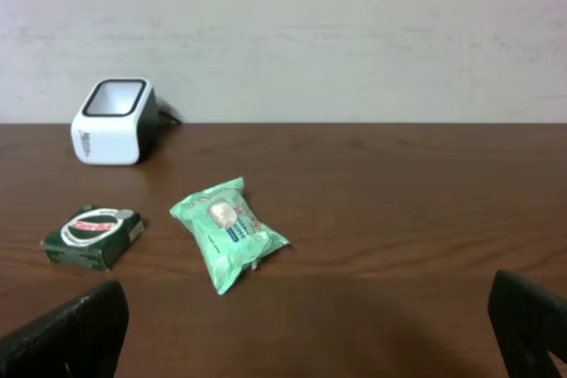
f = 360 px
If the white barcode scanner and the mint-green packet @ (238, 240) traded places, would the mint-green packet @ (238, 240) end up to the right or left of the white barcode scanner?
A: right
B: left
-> B
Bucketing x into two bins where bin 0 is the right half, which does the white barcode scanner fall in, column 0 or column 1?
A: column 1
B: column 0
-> A
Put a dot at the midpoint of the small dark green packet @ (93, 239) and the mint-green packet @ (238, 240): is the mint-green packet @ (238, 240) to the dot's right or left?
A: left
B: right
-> B
